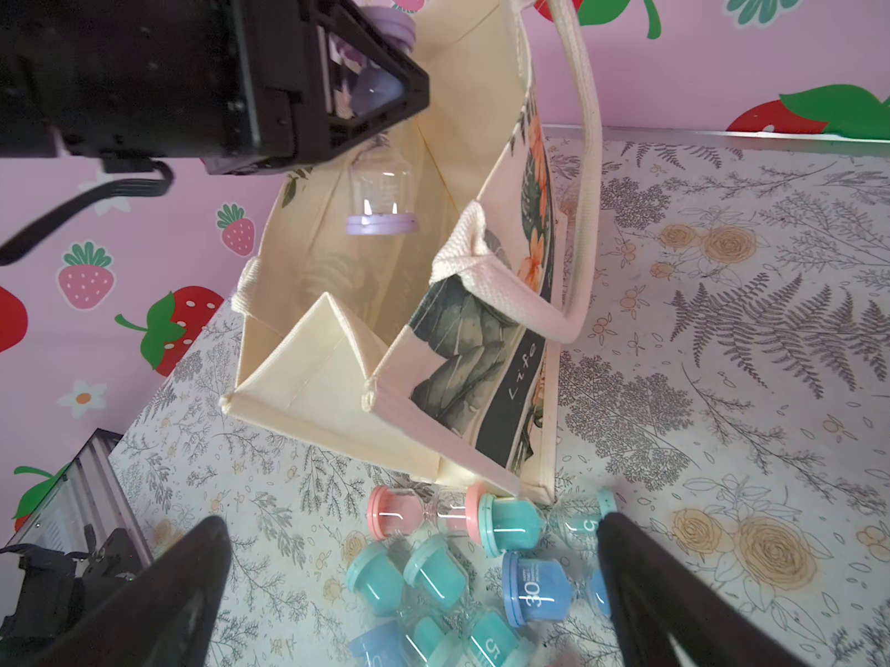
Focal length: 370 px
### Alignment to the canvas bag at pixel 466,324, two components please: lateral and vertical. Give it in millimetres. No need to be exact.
Right by 25 mm, up by 11 mm.

